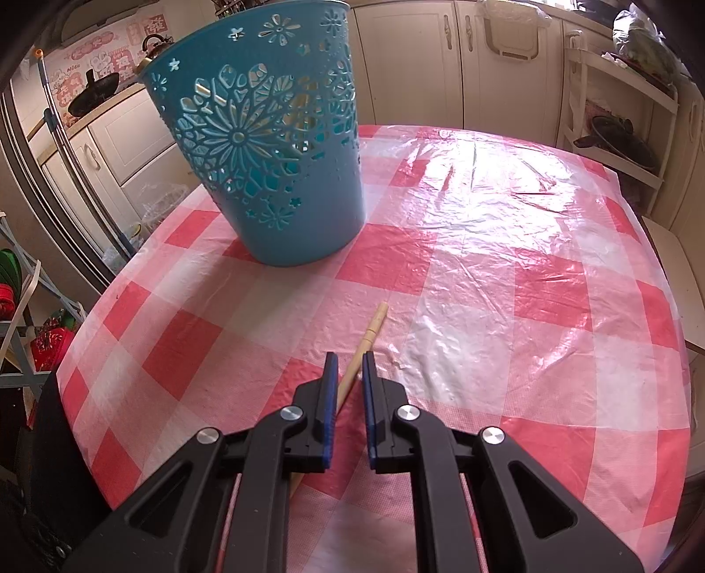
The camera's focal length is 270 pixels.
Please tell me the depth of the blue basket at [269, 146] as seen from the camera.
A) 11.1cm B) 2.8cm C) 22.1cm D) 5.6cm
A) 11.1cm
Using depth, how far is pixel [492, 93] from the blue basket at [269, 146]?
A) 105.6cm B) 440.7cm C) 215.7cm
A) 105.6cm
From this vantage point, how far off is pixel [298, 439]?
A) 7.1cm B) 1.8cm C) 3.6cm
A) 7.1cm
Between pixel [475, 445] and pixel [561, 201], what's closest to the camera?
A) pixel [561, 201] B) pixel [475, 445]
B) pixel [475, 445]
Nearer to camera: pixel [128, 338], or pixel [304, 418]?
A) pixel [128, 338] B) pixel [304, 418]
B) pixel [304, 418]
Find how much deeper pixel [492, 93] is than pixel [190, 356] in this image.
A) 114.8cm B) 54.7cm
B) 54.7cm
